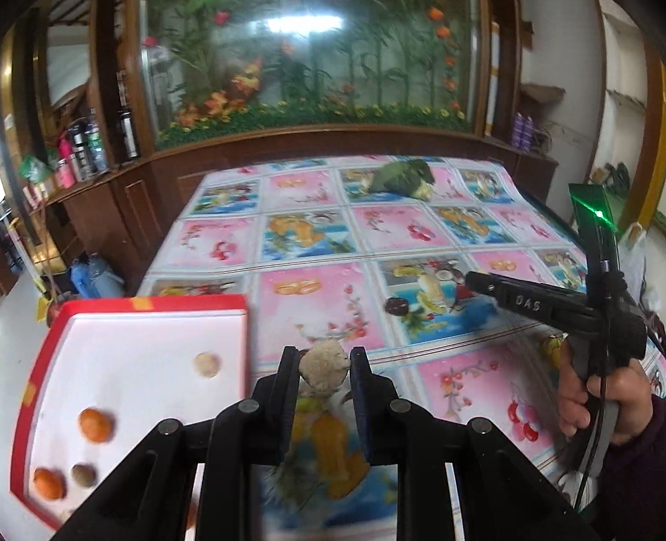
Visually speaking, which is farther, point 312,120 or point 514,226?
point 312,120

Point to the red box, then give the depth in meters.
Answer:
(151, 302), 0.242 meters

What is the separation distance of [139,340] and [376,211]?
0.394m

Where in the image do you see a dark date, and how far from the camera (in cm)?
(397, 306), 28.5 cm

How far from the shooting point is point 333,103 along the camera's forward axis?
1.168 metres

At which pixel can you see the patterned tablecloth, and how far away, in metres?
(319, 233), 0.396 metres

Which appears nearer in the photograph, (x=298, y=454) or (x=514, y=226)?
(x=298, y=454)

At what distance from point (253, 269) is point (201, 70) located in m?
1.250

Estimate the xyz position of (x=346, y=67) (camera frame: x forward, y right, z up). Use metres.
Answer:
(1.065, 0.076, 1.001)

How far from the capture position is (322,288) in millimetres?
307

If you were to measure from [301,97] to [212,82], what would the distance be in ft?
1.478

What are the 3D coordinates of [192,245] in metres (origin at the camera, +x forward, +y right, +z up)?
(0.368, -0.209, 0.039)

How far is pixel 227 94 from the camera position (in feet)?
3.341

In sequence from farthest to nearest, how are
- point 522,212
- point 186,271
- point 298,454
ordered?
point 522,212 → point 186,271 → point 298,454

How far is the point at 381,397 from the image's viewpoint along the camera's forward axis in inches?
3.17

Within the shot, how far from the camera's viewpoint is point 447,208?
47.1 centimetres

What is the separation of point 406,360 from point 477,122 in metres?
1.546

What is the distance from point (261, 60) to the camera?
94.9 centimetres

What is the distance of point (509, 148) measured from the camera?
1.188 m

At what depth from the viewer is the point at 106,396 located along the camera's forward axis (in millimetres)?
168
